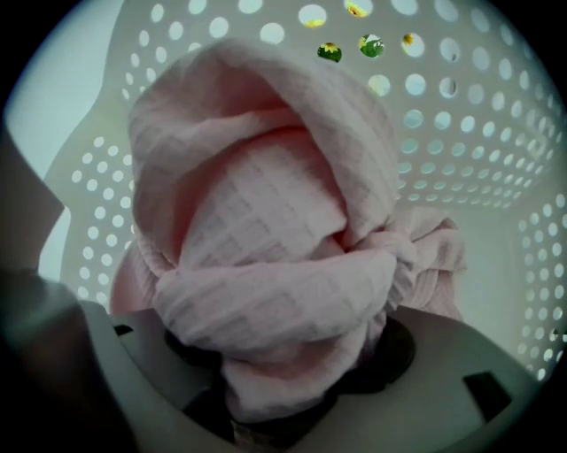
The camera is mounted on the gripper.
How far off is the spot at pixel <209, 173> from whoever took this picture?
A: 8.8 centimeters B: 15.1 centimeters
Answer:
A
Please tell me the depth of the spot at pixel <303, 201> as seen from the camera.
A: 8.4 centimeters B: 5.7 centimeters
Answer:
A
How far off is the bunched-up pink waffle-weave cloth at <266, 229> from the spot at pixel <285, 176>?
A: 0.9 centimeters B: 2.3 centimeters C: 1.5 centimeters D: 3.7 centimeters
Answer:
D
How much distance separates the camera from the bunched-up pink waffle-weave cloth at <266, 229>?
A: 15.0 centimeters B: 8.0 centimeters
Answer:
B
How far would I have to move to get from the spot at pixel <244, 164> to the spot at pixel <264, 138> in a straight line?
A: 2.5 centimeters B: 1.4 centimeters C: 0.8 centimeters
Answer:
A
How far into the scene is the spot at pixel <244, 164>, counting from the camera?
A: 5.2 centimeters B: 13.5 centimeters C: 8.3 centimeters
Answer:
C
